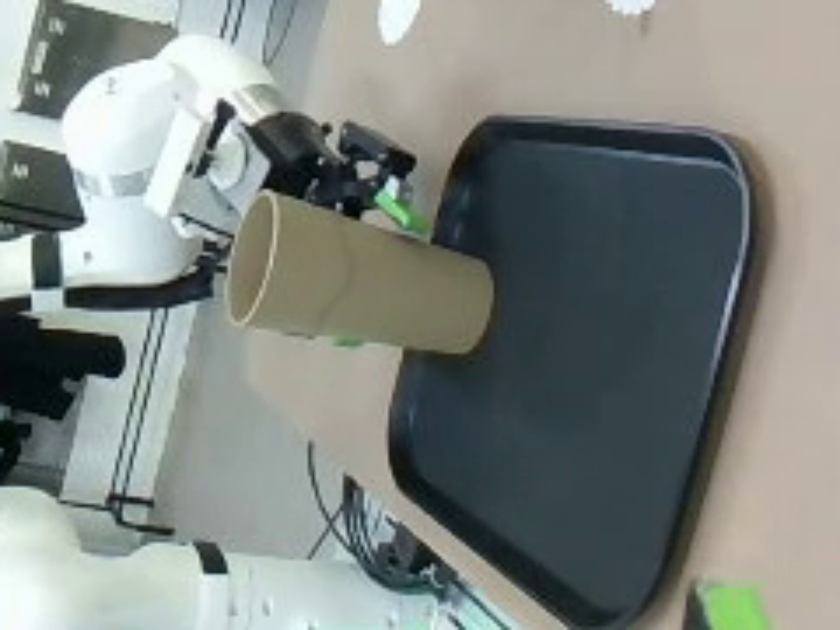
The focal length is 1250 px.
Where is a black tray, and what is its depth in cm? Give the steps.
Position in the image: (554, 449)
Endpoints: (515, 578), (624, 126)
Size in pixels = sqrt((624 - 515)^2 + (578 - 126)^2) = 465 px
Real size: about 26.5 cm
Depth = focal length * real size / size in pixels = 1250 * 26.5 / 465 = 71.2 cm
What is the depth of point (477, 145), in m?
0.85
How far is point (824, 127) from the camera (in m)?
0.54
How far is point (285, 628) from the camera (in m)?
1.09
